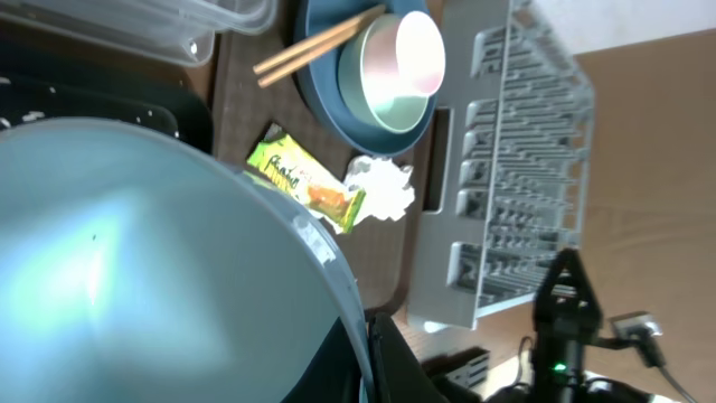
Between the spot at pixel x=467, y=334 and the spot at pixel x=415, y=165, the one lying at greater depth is the spot at pixel x=467, y=334.
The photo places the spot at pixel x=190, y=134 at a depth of 27.6 cm.
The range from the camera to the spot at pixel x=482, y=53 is 48.6 cm.
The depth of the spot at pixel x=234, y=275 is 12.9 cm.
